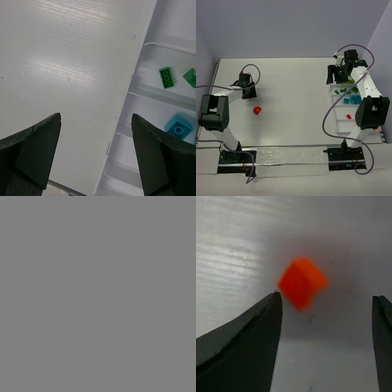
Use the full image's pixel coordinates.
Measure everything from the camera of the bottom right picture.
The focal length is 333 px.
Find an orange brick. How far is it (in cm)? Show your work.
Pixel: (302, 282)
Endpoints: (286, 300), (316, 266)
Size in pixels = sqrt((316 - 286)**2 + (300 - 266)**2) = 45 px
True size ~ 2.2 cm
Depth = focal length * true size / size in pixels = 333 * 2.2 / 45 = 16.3 cm
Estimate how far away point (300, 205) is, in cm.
14.6
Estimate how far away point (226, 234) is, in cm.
14.8
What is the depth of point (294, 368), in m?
0.170
